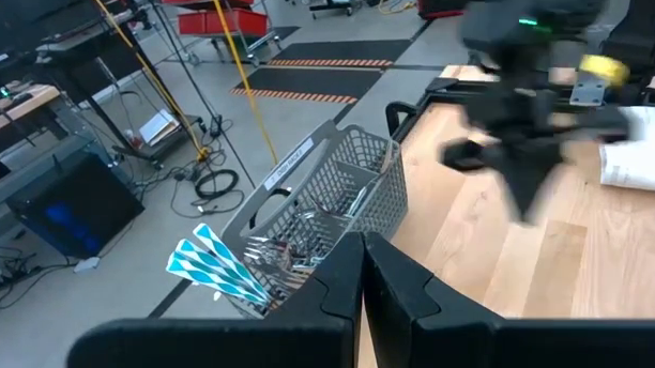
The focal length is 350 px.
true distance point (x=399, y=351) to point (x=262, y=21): 4.0 metres
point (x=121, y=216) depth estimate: 2.3 metres
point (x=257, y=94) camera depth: 3.2 metres
